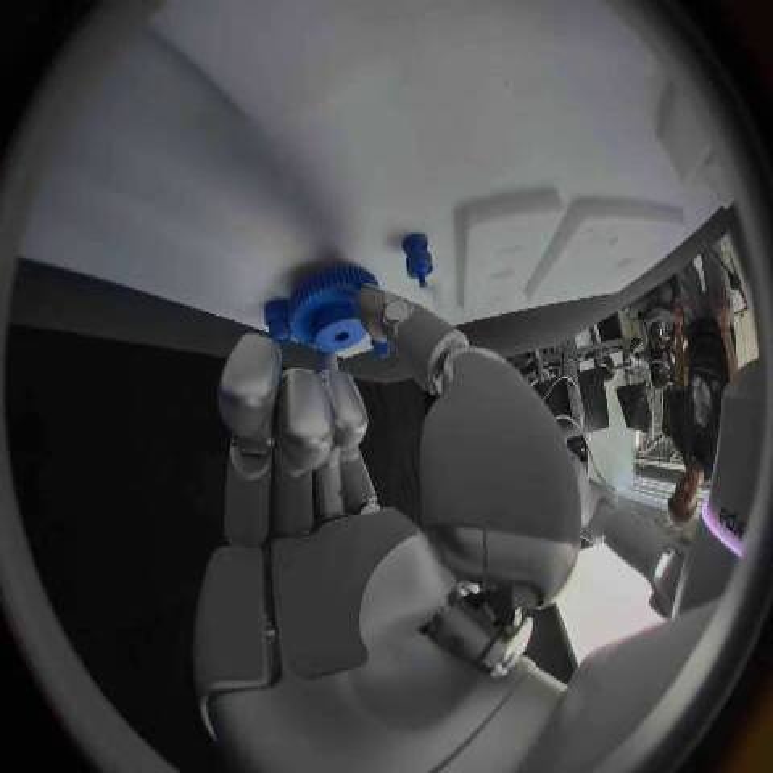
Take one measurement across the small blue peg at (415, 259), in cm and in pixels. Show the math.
Physical size ≈ 1.5 cm
Edges: (404, 262), (433, 256)
Size in pixels = √((433 - 404)² + (262 - 256)²) = 30 px
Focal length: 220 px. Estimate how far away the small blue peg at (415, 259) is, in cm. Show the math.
Depth = focal length · physical size / size in pixels = 220 · 1.5 / 30 = 11.0 cm
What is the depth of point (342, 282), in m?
0.113
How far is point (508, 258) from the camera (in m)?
0.113
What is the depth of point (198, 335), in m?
0.161
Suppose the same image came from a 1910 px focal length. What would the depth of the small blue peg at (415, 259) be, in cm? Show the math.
Depth = focal length · physical size / size in pixels = 1910 · 1.5 / 30 = 95.5 cm
